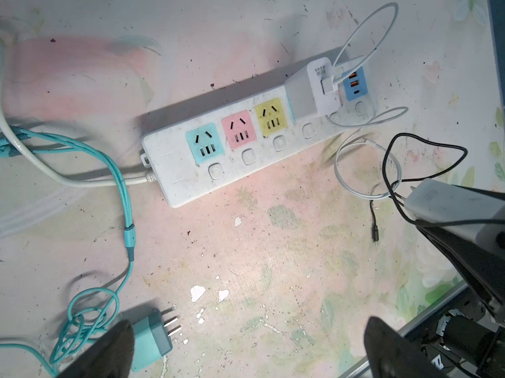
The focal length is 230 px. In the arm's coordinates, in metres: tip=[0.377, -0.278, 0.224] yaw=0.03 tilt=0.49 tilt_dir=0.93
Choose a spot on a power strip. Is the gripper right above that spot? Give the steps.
Power strip: pixel (217, 146)
Where the gripper would land: (196, 217)
Error right in the image ≈ 0.021 m
Error up in the image ≈ 0.078 m
Image right, in the arm's axes = (cos(yaw), sin(yaw)) = (cos(0.03), sin(0.03)) = (1.000, 0.030)
Image up, in the arm's axes = (-sin(yaw), cos(yaw)) = (-0.030, 1.000)
Move = error right · image right + error up · image up = 0.021 · (1.000, 0.030) + 0.078 · (-0.030, 1.000) = (0.019, 0.079) m
Target = tip + move = (0.377, -0.278) + (0.019, 0.079) = (0.396, -0.199) m
Length of the move = √(0.019² + 0.079²) = 0.081 m
Lined up (within 0.02 m)? 0.081 ≥ 0.02, so no
